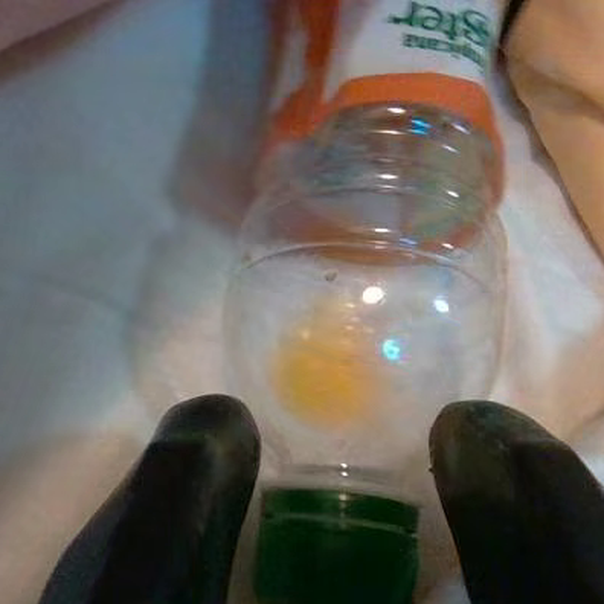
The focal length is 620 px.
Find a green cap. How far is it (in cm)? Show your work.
Position in the image: (334, 549)
Opposite edges: (256, 543), (418, 562)
Apparent size = sqrt((418 - 256)^2 + (562 - 543)^2) = 163 px
Physical size: about 2.9 cm
Depth = focal length * physical size / apparent size = 620 * 2.9 / 163 = 11.0 cm
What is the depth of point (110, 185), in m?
0.130
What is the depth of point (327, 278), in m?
0.113
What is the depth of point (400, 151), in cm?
11.6
